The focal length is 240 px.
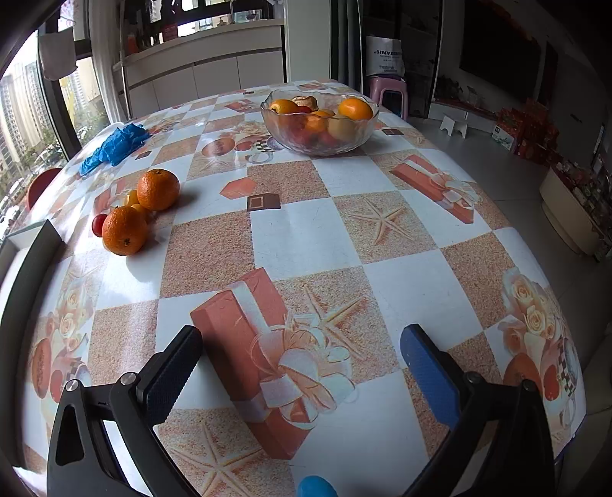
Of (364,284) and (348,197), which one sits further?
(348,197)

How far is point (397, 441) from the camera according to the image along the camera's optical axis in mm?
78

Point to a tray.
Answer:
(23, 275)

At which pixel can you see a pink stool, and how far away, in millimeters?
[388,82], 1162 millimeters

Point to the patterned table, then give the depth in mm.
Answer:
(306, 237), 153 mm

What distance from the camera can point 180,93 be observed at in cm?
108.7

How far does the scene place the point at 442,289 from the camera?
125mm

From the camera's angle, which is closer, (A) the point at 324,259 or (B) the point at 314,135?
(A) the point at 324,259

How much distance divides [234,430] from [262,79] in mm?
1661

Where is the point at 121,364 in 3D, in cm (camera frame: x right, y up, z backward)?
(-10.5, -6.0, -9.8)

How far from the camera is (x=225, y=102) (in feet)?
1.30

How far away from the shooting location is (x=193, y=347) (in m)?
0.10

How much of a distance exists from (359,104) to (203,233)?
0.19 meters

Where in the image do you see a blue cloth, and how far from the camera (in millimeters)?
[112,147], 255 millimeters

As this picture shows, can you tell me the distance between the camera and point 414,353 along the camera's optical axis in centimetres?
9.1

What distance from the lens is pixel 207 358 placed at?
0.346 ft

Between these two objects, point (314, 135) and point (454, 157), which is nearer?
point (314, 135)

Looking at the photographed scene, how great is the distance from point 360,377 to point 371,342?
19mm

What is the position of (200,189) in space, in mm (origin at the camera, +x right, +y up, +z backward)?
(-90, 65, -192)

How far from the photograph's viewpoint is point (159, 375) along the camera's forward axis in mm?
66

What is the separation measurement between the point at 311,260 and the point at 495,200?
5.313 feet
